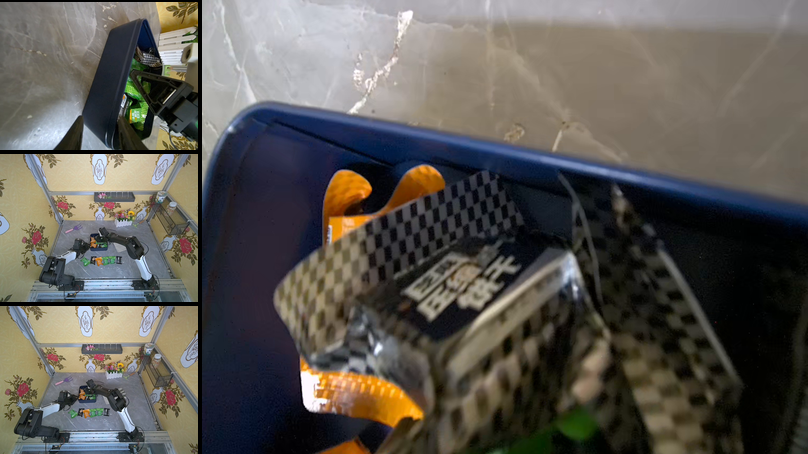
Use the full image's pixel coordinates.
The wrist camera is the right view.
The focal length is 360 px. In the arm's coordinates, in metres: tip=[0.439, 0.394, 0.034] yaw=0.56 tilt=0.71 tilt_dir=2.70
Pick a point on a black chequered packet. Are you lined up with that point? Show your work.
Black chequered packet: at (437, 309)
Where the gripper would land if it went straight down: (520, 409)
Gap right in the picture ≈ 0.003 m
Gap up in the picture ≈ 0.033 m
Picture right, in the arm's axes = (cos(yaw), sin(yaw)) = (cos(0.56), sin(0.56)) = (0.847, 0.531)
Picture up, in the arm's axes = (-sin(yaw), cos(yaw)) = (-0.531, 0.847)
Move = gap right × picture right + gap up × picture up = 0.003 × (0.847, 0.531) + 0.033 × (-0.531, 0.847) = (-0.015, 0.030) m
Goal = tip + move = (0.439, 0.394) + (-0.015, 0.030) = (0.424, 0.424) m
Length of the move = √((-0.015)² + 0.030²) = 0.034 m
Lined up (within 0.02 m)? 0.034 ≥ 0.02, so no
